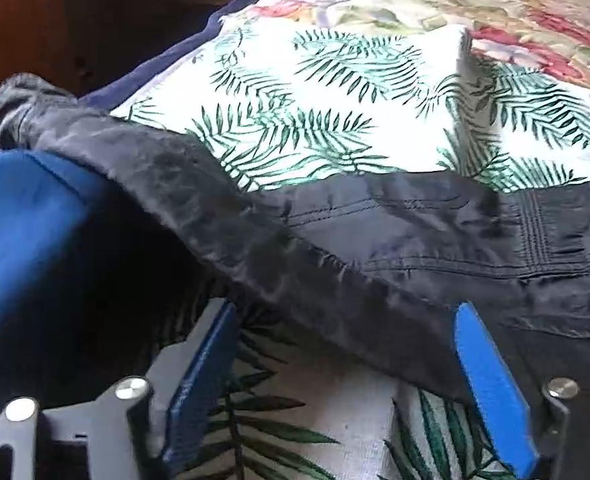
depth reading for the bedsheet near (354, 102) - 13 inches
line length point (499, 391) to the bedsheet near (354, 102) - 12 inches
direct distance point (475, 12)–point (42, 361) - 29 inches
point (528, 60) distance from viewpoint - 17 inches
